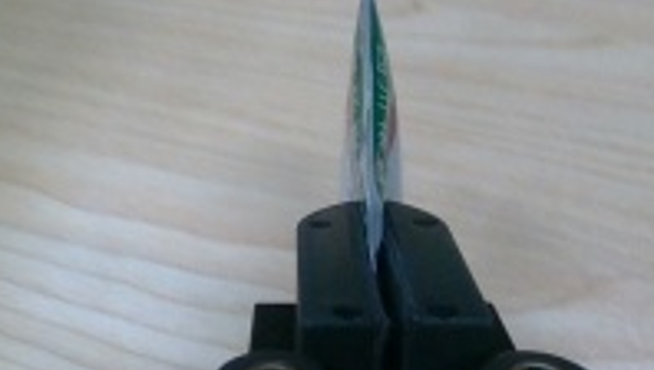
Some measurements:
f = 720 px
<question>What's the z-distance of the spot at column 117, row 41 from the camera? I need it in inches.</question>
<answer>9.6</answer>
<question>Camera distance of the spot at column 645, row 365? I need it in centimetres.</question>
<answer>18.3</answer>
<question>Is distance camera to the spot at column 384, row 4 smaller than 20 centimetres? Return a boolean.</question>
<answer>false</answer>
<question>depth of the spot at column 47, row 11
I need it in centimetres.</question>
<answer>25.1</answer>
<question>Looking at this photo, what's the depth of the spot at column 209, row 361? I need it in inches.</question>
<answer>6.9</answer>
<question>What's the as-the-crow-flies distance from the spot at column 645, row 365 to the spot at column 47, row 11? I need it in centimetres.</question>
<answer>21.9</answer>
